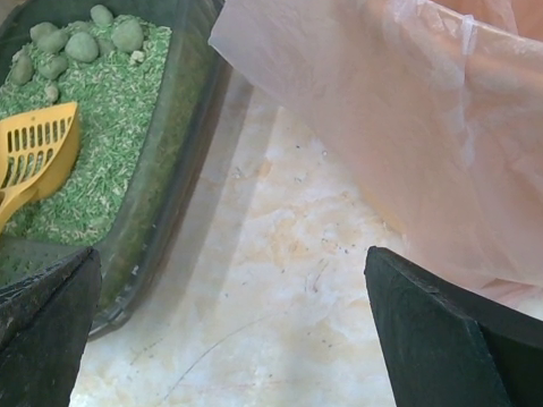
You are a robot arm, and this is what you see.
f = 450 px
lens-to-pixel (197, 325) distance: 0.361 meters.
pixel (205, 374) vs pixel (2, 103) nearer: Pixel (205, 374).
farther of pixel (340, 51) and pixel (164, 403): Pixel (164, 403).
